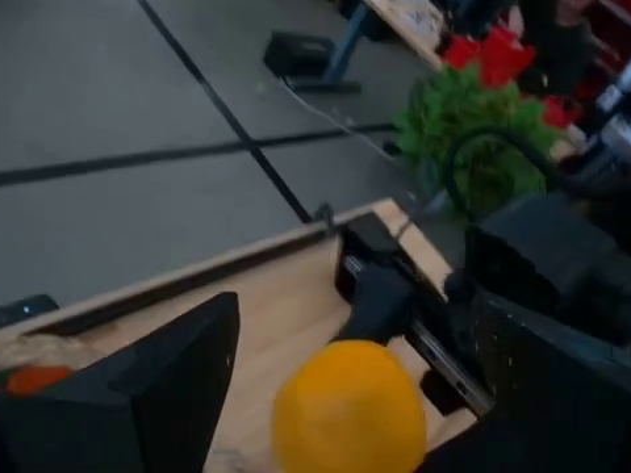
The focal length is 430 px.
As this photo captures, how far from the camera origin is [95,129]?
188.3cm

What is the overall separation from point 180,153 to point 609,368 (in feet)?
6.972

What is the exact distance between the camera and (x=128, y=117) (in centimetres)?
202.3

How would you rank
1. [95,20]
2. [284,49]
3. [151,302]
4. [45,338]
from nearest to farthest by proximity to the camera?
1. [45,338]
2. [151,302]
3. [95,20]
4. [284,49]

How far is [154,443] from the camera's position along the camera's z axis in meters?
0.062

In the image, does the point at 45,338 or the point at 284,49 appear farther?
the point at 284,49

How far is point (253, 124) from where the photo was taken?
8.089 feet

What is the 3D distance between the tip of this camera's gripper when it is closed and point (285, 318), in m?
0.592

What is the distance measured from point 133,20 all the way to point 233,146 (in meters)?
1.100

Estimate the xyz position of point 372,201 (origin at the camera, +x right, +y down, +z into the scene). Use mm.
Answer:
(340, -207, 2530)

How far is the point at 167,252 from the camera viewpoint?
164.9 cm

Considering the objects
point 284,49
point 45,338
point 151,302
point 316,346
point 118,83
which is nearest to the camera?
point 45,338

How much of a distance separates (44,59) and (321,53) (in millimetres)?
1723

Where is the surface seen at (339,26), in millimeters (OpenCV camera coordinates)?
(230, -1976, 4008)

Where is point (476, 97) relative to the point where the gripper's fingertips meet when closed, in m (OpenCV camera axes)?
(0.188, -0.192, 0.414)

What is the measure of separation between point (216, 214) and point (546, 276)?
5.929 ft

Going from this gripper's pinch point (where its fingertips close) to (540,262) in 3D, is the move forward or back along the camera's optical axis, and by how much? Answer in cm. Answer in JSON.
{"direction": "forward", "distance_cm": 6.1}

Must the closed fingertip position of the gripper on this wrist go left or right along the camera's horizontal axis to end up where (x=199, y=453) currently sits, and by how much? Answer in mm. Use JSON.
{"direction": "left", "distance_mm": 34}

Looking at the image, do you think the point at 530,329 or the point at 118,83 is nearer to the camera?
the point at 530,329

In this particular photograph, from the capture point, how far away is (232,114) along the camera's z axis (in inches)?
95.27

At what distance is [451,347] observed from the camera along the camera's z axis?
0.221 m

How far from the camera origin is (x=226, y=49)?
285.4 cm

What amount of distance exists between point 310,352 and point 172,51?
241.6 cm

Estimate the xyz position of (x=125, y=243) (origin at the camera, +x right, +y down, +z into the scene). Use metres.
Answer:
(-0.708, 0.027, 1.589)

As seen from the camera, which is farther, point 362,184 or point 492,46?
point 362,184

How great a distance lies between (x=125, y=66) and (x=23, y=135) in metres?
0.770

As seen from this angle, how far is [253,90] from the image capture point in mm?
2689
